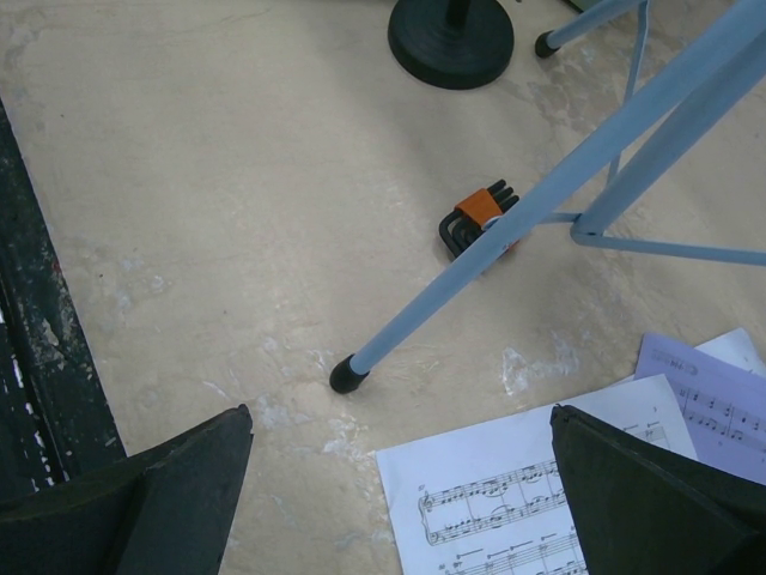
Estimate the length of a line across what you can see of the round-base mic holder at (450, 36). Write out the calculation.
True span ≈ 10.5 cm
Edges: (389, 44), (512, 44)
Span in pixels = 512 − 389 = 123 px
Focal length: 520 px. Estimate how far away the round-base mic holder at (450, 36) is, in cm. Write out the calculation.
Distance = focal length × true span / span in pixels = 520 × 10.5 / 123 = 44.4 cm
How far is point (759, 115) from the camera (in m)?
0.47
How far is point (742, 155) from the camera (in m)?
0.45
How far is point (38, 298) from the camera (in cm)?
35.4
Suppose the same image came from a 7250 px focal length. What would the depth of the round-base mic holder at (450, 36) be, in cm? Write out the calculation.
Distance = focal length × true span / span in pixels = 7250 × 10.5 / 123 = 618.9 cm
